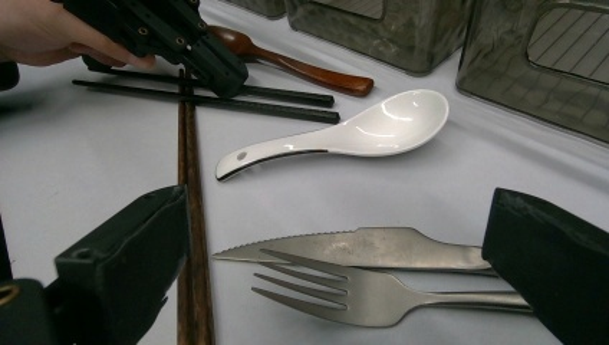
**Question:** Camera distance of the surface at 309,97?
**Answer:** 214 millimetres.

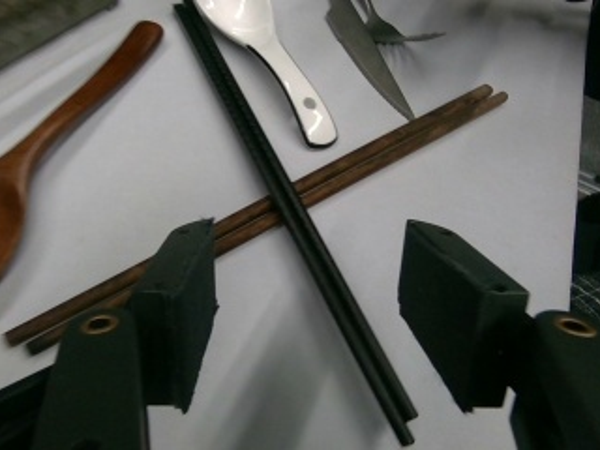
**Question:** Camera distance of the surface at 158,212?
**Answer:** 153 millimetres.

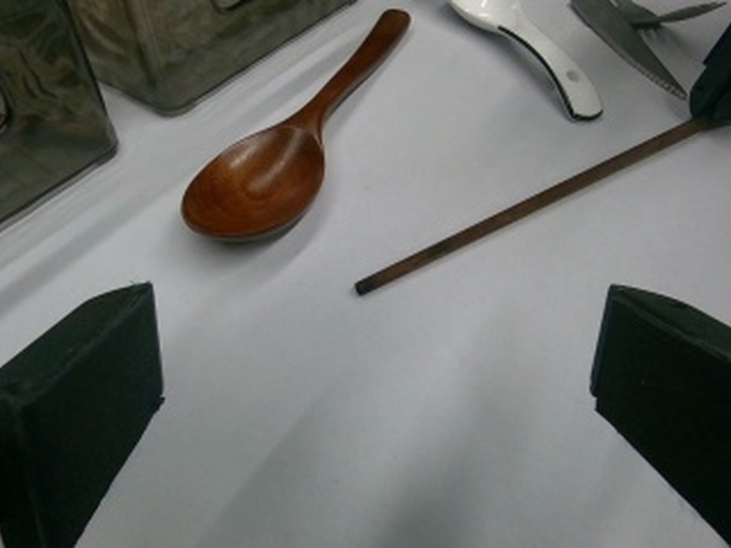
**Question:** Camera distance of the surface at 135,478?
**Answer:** 121 millimetres.

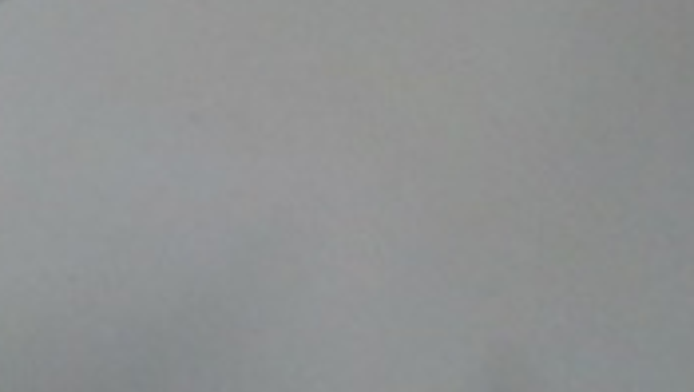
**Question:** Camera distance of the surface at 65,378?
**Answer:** 135 millimetres.

